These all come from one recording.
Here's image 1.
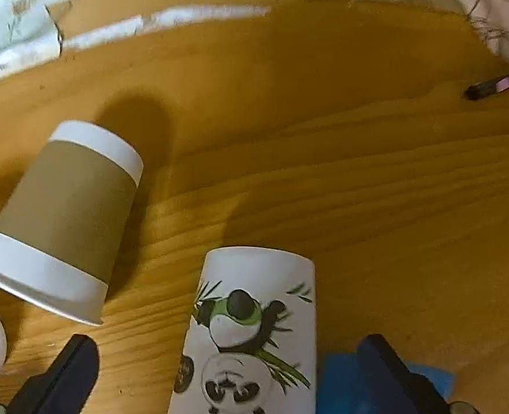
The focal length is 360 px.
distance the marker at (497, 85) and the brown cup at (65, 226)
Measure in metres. around 0.335 m
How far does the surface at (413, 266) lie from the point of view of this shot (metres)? around 0.206 m
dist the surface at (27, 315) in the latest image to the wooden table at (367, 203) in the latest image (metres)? around 0.216 m
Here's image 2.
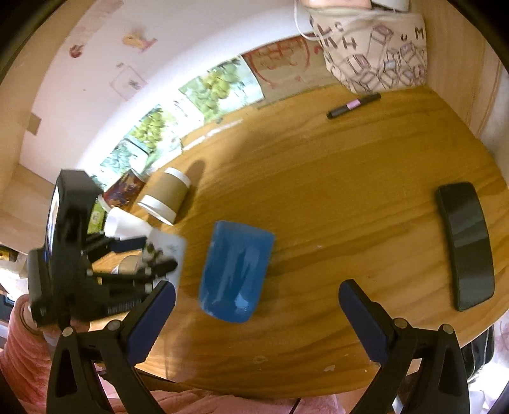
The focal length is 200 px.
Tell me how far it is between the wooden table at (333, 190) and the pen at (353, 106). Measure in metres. around 0.160 m
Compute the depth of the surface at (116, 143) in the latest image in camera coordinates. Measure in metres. around 0.415 m
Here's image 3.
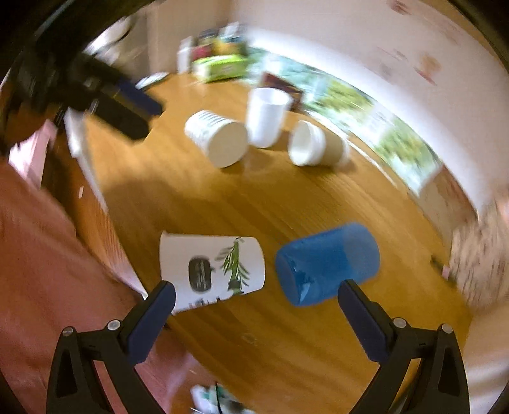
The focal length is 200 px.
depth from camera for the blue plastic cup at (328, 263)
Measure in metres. around 0.174 m
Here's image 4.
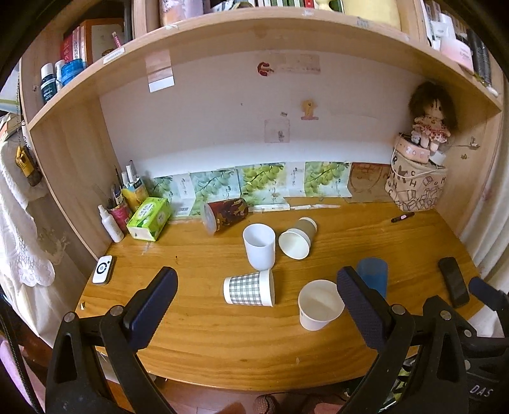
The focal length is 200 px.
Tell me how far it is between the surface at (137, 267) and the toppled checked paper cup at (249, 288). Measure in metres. around 0.324 m
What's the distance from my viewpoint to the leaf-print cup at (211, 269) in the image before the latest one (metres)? around 0.153 m
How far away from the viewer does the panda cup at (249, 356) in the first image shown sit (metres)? around 0.123 m
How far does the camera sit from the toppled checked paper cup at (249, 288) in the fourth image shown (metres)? around 0.316 m
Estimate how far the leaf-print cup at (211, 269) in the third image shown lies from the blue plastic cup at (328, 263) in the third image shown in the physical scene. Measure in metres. around 0.105 m
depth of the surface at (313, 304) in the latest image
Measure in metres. around 0.260 m
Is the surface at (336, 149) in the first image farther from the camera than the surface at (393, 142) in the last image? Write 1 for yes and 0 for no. 0
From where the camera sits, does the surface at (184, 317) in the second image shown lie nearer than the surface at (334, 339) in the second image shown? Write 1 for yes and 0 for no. 0
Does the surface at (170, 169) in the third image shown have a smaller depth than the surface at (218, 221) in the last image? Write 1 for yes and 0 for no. 1
